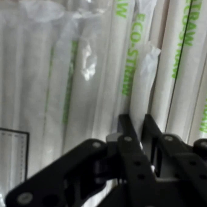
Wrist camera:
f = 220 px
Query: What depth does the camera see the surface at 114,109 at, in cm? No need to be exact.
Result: about 16 cm
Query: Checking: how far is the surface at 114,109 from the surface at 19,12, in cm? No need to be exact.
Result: about 8 cm
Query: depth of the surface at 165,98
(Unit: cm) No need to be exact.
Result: about 16 cm
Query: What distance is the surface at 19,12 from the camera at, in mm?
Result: about 125 mm
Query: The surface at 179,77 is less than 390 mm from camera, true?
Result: yep
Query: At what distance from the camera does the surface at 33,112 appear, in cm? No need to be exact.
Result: about 14 cm
